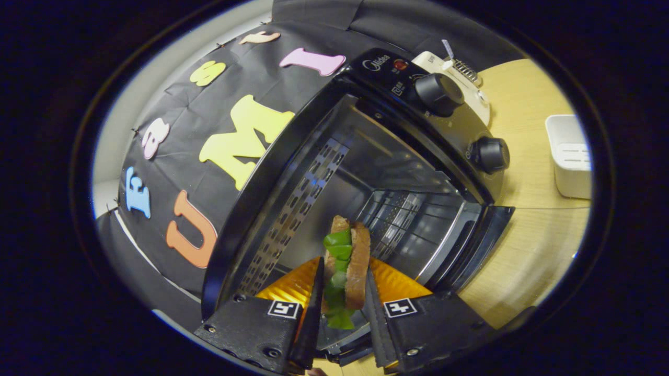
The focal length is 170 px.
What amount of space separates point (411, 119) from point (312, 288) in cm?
13.0

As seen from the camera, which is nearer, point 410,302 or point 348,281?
point 410,302

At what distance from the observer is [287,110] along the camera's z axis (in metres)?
0.552

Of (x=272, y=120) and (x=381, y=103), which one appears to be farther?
(x=272, y=120)

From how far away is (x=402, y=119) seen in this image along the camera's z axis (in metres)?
0.088

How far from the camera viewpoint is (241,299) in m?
0.055

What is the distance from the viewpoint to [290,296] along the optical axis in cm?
7.2

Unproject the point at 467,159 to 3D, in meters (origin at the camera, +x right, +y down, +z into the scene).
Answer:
(0.095, -0.027, 0.092)

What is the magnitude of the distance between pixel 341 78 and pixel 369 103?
0.025 metres

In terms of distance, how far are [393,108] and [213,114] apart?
2.630 feet

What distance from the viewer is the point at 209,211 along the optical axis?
514mm

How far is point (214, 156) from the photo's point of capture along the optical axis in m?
0.522

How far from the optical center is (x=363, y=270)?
10.7 centimetres

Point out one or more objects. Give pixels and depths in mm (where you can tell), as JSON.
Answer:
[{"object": "open oven", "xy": [366, 172]}, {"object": "sandwich", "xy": [346, 266], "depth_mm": 111}]

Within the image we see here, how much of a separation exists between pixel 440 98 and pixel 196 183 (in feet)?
2.537

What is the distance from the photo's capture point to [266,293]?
71 millimetres

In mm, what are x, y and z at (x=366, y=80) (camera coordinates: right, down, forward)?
(17, -72, 75)

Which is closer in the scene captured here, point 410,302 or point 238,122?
point 410,302
